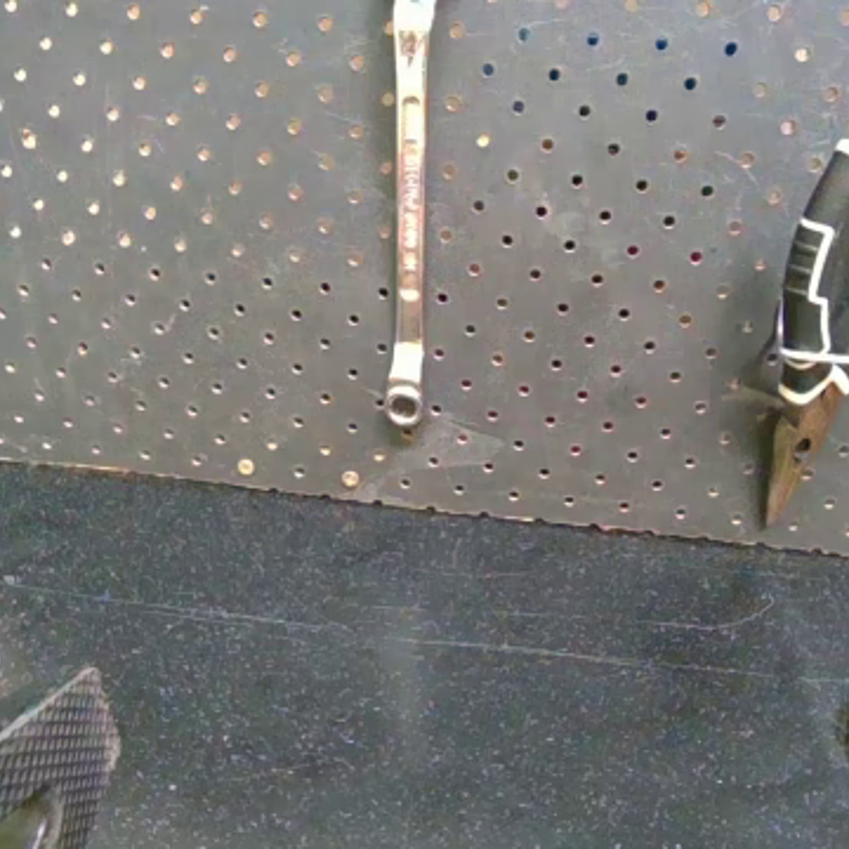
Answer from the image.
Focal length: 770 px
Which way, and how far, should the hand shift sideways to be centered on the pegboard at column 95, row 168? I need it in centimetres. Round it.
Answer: 18 centimetres left
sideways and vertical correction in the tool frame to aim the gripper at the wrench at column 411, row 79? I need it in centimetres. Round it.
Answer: 3 centimetres left, then 6 centimetres up
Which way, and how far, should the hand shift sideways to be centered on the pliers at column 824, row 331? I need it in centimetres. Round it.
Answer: 12 centimetres right
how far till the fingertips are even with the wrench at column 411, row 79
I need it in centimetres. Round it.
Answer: approx. 25 centimetres
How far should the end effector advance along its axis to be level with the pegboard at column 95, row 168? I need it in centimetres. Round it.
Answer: approx. 26 centimetres
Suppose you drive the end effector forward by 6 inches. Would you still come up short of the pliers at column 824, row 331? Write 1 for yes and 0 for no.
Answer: 1
